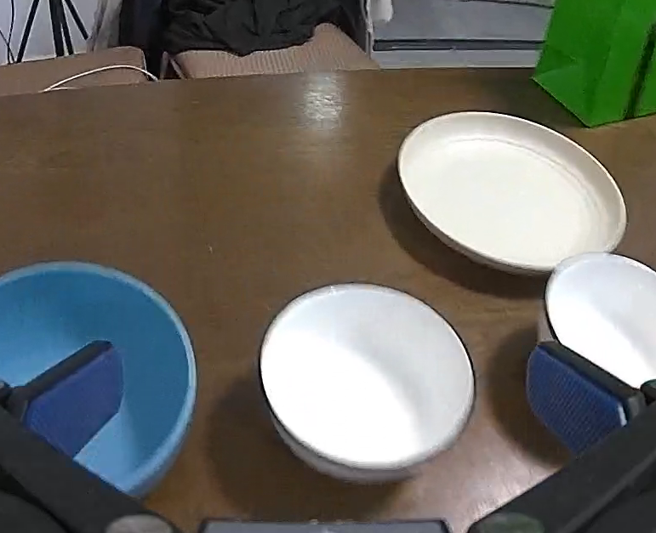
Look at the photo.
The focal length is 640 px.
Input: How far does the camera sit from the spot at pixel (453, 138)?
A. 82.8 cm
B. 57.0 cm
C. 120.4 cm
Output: B.
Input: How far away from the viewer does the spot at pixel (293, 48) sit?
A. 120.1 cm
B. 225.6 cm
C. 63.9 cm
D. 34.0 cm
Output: A.
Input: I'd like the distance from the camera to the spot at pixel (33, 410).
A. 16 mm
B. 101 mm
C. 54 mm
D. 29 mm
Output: B.
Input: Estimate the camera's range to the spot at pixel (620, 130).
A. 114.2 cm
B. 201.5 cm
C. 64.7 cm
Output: C.
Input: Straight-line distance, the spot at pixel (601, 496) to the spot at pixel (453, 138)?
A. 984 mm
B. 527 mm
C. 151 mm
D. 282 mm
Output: B.
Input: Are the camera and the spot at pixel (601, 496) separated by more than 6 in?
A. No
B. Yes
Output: A.
